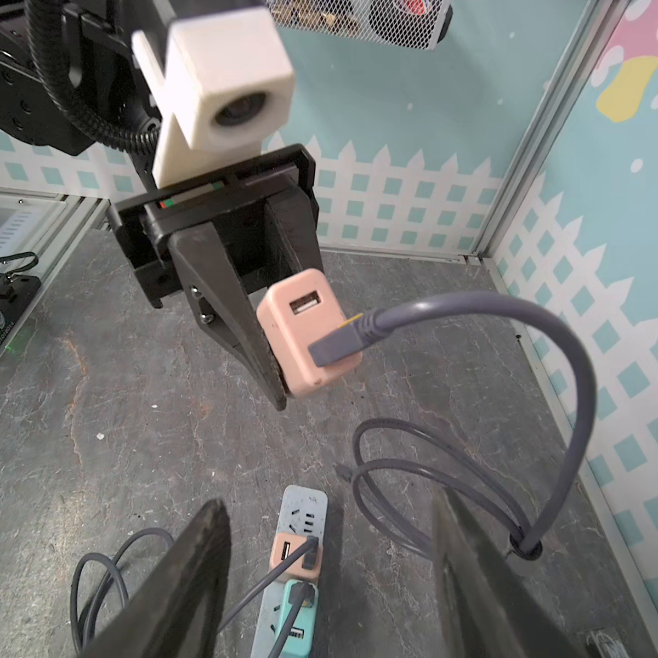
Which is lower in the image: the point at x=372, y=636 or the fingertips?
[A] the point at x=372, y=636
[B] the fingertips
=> A
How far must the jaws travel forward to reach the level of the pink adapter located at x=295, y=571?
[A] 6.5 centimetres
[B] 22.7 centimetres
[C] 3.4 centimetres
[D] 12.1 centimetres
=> D
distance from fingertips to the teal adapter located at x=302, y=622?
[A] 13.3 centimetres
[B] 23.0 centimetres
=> B
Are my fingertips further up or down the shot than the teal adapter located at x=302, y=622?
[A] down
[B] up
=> B
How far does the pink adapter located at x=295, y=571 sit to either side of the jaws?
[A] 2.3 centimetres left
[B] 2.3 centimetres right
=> A
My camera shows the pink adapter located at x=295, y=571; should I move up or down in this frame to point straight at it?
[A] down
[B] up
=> A
